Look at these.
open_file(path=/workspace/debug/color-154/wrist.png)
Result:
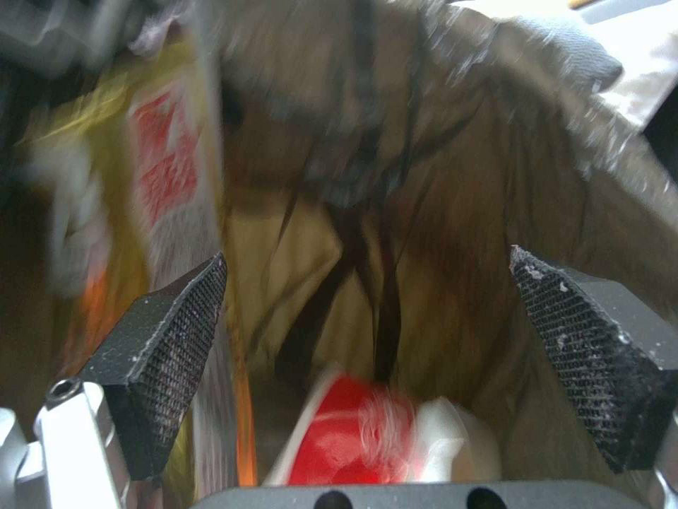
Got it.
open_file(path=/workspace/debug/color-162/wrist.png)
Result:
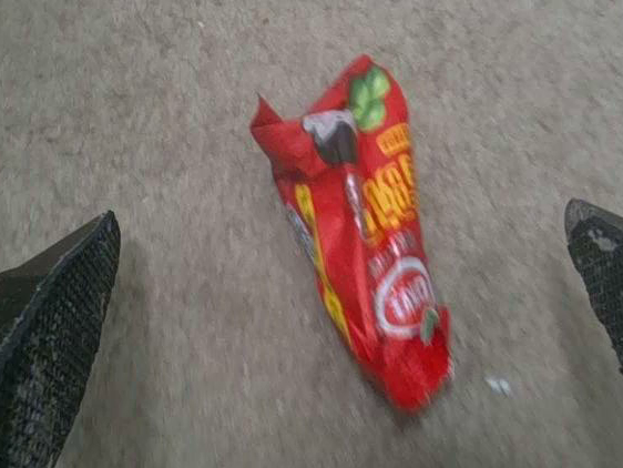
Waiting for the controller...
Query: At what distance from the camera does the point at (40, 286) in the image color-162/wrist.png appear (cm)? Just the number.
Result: 9.1
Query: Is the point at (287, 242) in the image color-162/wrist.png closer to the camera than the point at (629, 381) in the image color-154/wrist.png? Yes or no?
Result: No
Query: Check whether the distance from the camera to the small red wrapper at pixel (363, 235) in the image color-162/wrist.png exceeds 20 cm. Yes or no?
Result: No
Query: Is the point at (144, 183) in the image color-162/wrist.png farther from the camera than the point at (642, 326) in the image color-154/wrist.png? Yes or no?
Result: Yes
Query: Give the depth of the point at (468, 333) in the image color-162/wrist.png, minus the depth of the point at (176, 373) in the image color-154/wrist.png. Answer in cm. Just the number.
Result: 4.7
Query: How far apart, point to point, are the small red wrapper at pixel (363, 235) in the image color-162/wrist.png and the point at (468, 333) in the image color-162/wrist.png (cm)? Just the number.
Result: 3.5
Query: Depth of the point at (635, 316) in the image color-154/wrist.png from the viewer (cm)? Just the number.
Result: 8.2
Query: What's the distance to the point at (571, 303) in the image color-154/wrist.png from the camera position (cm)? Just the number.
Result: 9.4
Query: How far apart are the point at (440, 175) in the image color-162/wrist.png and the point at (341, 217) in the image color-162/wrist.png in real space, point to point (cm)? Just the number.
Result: 4.2
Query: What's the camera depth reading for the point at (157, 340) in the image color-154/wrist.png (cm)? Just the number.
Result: 8.1
